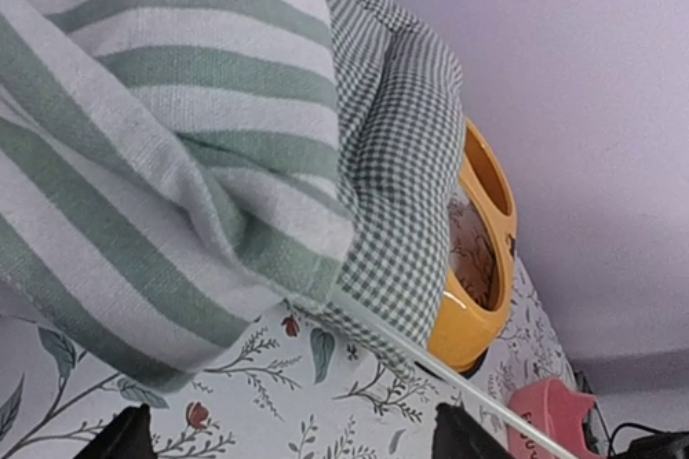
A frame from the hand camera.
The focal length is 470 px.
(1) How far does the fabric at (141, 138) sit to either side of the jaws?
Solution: The side-to-side move that centers the gripper on the fabric at (141, 138) is 1.1 inches left.
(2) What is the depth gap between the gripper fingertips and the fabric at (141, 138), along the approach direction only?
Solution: Along where the gripper points, the separation between its tips and the fabric at (141, 138) is 0.5 inches.
